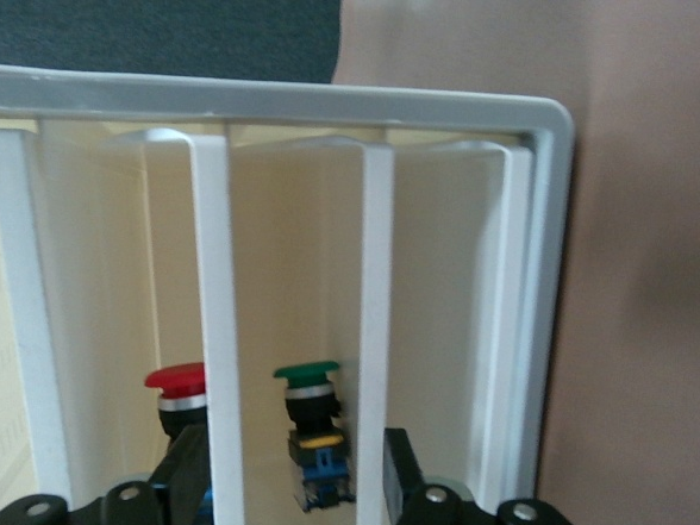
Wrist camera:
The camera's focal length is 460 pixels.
end effector approach offset of the red button (m) ... 0.081
the red button horizontal side vs hand ... left
the red button vert. offset from the tool axis, wrist cam (m) ... up 0.007
